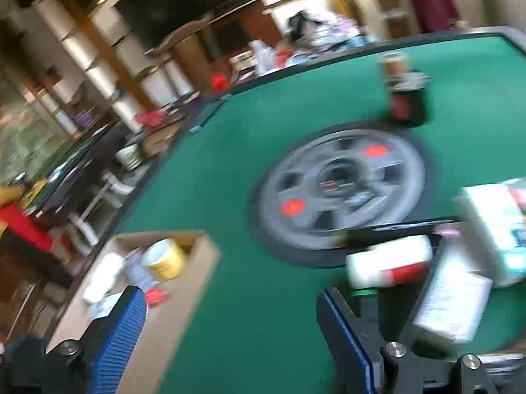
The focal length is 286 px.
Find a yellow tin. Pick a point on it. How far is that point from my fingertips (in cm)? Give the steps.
Where the fingertips would meet: at (232, 293), depth ~ 12.9 cm
Yellow tin: at (165, 260), depth ~ 32.4 cm
Ahead = object depth - fingertip depth = 32.4 - 12.9 = 19.5 cm
Right of the fingertips ~ -7.7 cm
Down from the fingertips ~ 1.7 cm
Distance = sqrt(ahead**2 + right**2 + down**2) = sqrt(19.5**2 + (-7.7)**2 + 1.7**2) = 21.0 cm
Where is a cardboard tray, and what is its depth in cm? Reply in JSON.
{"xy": [188, 294], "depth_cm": 28.3}
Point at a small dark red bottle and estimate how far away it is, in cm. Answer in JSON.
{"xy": [405, 94], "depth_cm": 26.9}
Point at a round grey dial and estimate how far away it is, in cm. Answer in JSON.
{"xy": [342, 191], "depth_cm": 29.1}
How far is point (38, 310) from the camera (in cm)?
147.7
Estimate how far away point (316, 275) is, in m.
0.244
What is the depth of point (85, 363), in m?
0.068
